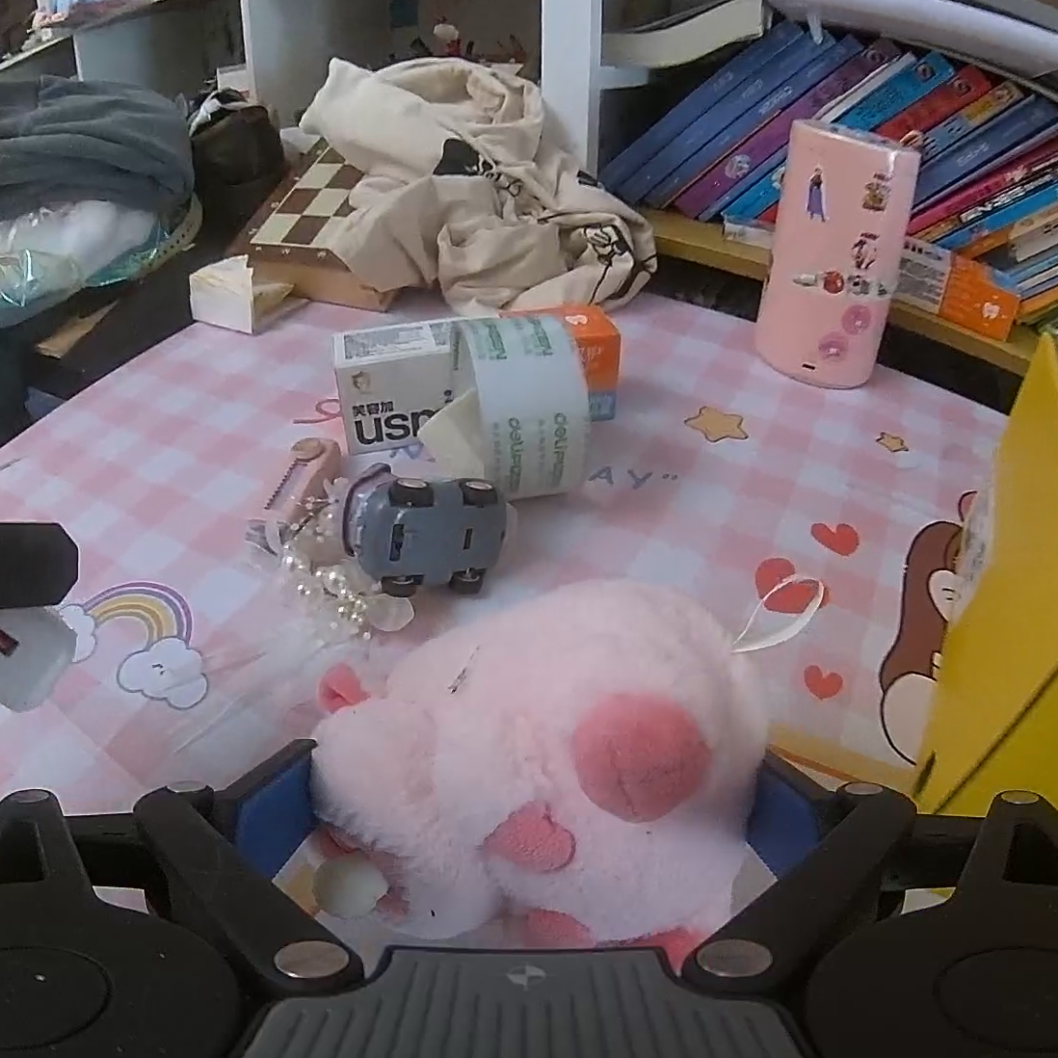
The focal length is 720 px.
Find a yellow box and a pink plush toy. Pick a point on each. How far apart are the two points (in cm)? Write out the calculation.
Yellow box: at (1017, 613), depth ~ 18.4 cm
Pink plush toy: at (546, 738), depth ~ 10.6 cm
Gap across the image ~ 15.0 cm
Depth gap = 18.4 - 10.6 = 7.8 cm
Distance = sqrt(gap across the image**2 + depth gap**2) = sqrt(15.0**2 + 7.8**2) = 16.9 cm
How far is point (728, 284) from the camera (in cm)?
54.7
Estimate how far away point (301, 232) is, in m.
0.485
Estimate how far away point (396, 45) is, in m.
0.756
